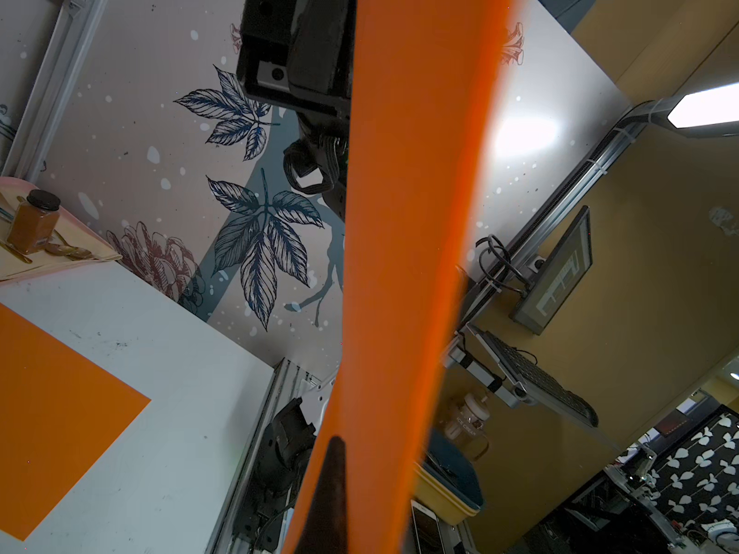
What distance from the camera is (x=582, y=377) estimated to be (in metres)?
0.944

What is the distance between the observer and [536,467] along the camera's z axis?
1.008 m

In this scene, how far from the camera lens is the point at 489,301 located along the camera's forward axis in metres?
0.773

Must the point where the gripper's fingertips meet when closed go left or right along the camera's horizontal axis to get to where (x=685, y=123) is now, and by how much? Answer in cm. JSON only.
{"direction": "right", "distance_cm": 52.5}

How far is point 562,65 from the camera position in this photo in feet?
2.177

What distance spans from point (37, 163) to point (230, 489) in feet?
2.581

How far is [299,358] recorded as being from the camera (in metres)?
0.835

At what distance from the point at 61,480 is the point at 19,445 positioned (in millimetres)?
63

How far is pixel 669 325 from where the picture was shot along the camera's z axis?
0.913m

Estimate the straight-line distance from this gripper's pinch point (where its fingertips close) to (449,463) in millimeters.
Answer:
875

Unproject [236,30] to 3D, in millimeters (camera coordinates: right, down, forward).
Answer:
(-271, -468, 600)

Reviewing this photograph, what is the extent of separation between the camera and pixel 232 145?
662 millimetres

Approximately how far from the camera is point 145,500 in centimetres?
38.6

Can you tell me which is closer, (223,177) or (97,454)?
(97,454)

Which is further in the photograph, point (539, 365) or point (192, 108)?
point (539, 365)

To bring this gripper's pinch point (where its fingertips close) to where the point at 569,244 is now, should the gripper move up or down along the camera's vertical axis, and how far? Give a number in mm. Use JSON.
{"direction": "up", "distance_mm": 106}

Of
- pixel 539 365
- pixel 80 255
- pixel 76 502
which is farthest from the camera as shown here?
pixel 539 365

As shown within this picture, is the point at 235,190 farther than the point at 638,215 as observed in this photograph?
No

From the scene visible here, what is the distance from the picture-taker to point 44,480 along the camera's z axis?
331mm

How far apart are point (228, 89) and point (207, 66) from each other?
0.185ft

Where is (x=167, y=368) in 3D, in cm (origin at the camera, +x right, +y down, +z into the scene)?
(-37.7, 15.9, 55.3)

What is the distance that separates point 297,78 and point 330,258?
61.9cm

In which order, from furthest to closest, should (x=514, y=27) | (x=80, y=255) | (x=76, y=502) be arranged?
(x=514, y=27), (x=80, y=255), (x=76, y=502)

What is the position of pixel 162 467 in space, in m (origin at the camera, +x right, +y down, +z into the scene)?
(-0.298, 0.256, 0.427)

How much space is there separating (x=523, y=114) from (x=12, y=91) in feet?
3.493

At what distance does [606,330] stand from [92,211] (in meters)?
1.345

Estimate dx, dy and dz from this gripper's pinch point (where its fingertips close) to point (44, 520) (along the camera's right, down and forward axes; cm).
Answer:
(-34.1, 19.7, 21.3)
